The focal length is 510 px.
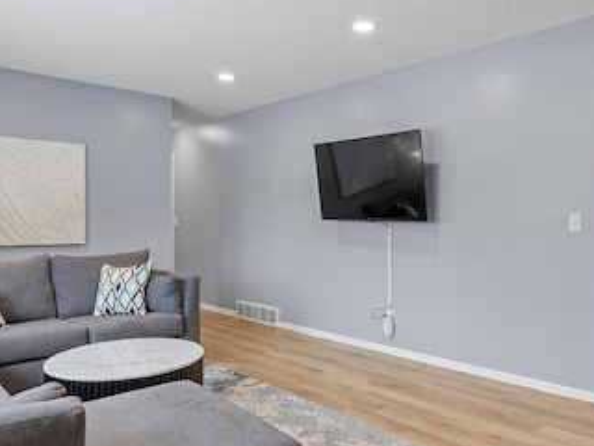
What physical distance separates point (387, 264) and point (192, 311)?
1688 millimetres

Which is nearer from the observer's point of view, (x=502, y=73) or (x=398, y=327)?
(x=502, y=73)

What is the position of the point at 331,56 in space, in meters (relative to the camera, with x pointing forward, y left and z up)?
(4.05, -0.29, 1.33)

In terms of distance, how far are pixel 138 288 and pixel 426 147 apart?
2521 millimetres

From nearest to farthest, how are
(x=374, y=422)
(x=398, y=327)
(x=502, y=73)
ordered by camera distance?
(x=374, y=422)
(x=502, y=73)
(x=398, y=327)

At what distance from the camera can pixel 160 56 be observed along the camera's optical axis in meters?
4.15

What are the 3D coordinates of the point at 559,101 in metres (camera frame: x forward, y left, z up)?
(3.26, -1.78, 0.82)

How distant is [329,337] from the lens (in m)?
5.04

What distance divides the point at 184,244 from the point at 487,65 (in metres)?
4.92

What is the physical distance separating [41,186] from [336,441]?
353 cm

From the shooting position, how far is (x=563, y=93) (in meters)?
3.24

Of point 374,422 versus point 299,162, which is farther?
point 299,162

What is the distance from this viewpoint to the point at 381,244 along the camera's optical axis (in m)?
4.54

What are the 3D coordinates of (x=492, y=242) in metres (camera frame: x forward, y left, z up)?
(3.65, -1.47, -0.14)

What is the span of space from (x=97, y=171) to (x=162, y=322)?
198 cm

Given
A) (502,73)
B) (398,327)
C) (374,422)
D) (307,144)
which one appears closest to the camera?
(374,422)

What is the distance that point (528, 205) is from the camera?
345 centimetres

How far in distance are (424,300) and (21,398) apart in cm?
318

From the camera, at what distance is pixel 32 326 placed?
358 centimetres

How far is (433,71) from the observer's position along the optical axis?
13.3 ft

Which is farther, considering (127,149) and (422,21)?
(127,149)

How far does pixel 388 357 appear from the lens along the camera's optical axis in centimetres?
433

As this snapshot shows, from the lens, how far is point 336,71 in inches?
176
